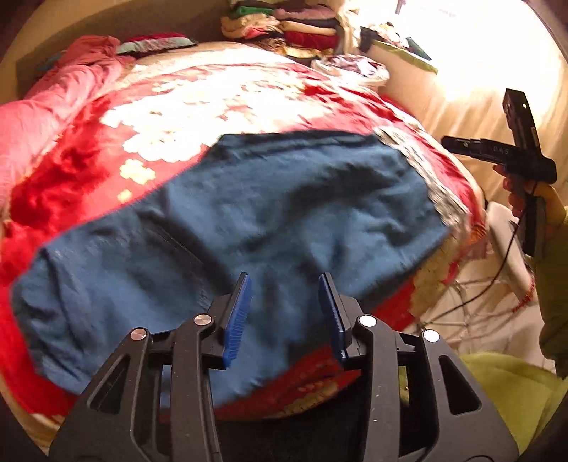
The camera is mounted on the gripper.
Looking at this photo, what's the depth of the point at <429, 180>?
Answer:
25.8 cm
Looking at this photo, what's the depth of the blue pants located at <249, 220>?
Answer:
17.2 cm
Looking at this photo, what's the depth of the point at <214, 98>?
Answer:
33.8 cm
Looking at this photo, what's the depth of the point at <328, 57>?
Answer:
140.2 cm
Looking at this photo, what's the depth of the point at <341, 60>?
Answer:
132.6 cm
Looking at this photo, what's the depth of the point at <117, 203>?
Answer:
18.3 cm
